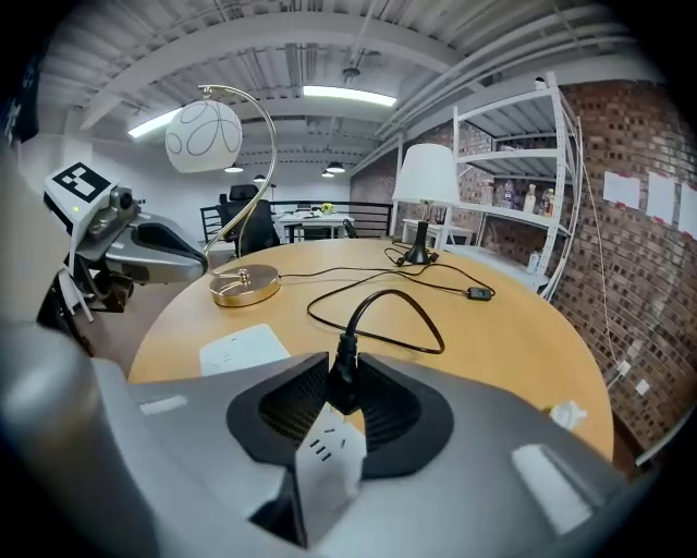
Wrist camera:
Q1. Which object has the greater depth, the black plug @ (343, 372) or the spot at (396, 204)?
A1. The spot at (396, 204), I'd say.

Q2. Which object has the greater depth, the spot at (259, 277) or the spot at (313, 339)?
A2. The spot at (259, 277), I'd say.

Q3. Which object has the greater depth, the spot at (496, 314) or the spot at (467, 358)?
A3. The spot at (496, 314), I'd say.

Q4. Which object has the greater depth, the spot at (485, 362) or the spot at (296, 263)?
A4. The spot at (296, 263), I'd say.

